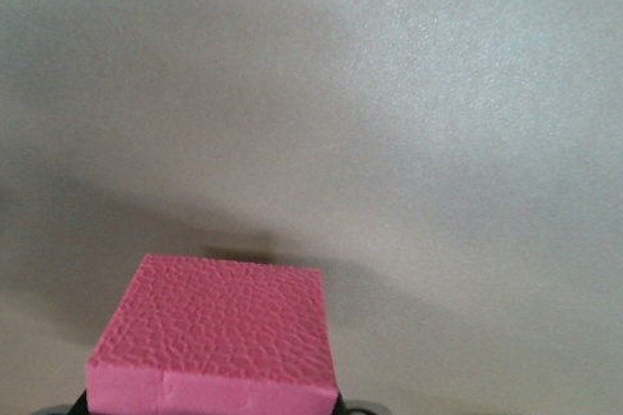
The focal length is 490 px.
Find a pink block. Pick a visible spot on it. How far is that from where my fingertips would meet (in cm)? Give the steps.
Where the fingertips would meet: pixel (216, 371), depth ≈ 16.4 cm
Pink block: pixel (211, 371), depth ≈ 12.0 cm
Ahead = object depth - fingertip depth = 12.0 - 16.4 = -4.4 cm
Right of the fingertips ≈ 0.2 cm
Down from the fingertips ≈ -1.6 cm
Total distance = √(ahead² + right² + down²) = √((-4.4)² + 0.2² + (-1.6)²) = 4.7 cm
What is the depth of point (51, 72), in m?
0.178
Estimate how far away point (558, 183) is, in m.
0.179
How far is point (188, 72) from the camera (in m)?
0.175
